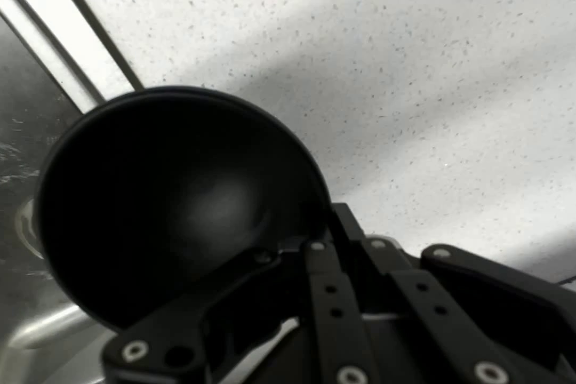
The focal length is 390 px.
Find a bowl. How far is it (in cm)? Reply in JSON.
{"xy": [161, 197], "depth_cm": 19.7}
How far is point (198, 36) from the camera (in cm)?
26.3
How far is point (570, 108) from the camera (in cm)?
31.8
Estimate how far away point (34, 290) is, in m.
0.520
